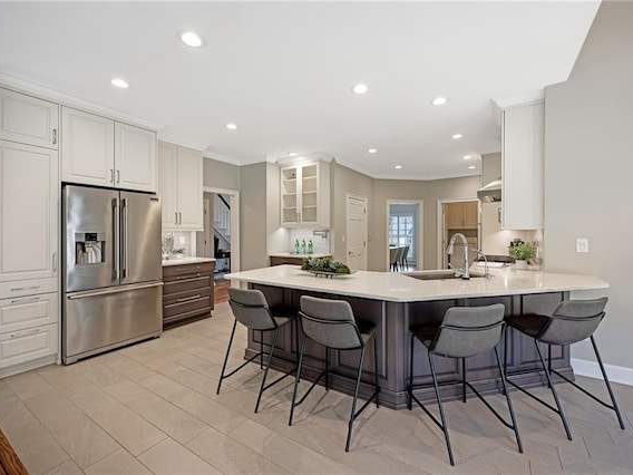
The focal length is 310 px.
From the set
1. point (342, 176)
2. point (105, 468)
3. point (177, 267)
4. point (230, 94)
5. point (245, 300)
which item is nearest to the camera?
point (105, 468)

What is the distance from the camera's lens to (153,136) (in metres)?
3.89

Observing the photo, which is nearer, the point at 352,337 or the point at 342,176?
the point at 352,337

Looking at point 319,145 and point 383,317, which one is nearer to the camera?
point 383,317

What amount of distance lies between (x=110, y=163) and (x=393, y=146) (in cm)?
384

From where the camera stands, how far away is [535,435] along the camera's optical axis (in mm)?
1909

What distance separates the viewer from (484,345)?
187 cm

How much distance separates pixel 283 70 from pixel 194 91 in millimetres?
1011

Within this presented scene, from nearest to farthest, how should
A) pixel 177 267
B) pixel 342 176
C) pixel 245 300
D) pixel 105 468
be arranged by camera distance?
pixel 105 468
pixel 245 300
pixel 177 267
pixel 342 176

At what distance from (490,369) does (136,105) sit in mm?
4215

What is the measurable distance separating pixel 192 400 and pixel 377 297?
1.64 m

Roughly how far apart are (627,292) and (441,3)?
106 inches

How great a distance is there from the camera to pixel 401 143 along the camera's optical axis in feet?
15.6

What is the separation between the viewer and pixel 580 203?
268 cm

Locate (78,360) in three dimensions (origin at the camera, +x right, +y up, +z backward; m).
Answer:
(-2.34, -1.22, -3.14)

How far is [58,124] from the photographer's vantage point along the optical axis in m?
3.08

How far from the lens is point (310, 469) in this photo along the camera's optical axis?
168 cm

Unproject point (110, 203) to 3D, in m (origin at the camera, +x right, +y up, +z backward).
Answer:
(-2.15, 0.36, -3.33)

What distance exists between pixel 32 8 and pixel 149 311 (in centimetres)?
289

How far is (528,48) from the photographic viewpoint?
88.8 inches

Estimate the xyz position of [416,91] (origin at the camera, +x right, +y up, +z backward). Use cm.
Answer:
(98, 141, -300)

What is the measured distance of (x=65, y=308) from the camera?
307 centimetres

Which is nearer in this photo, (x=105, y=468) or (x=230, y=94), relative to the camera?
(x=105, y=468)
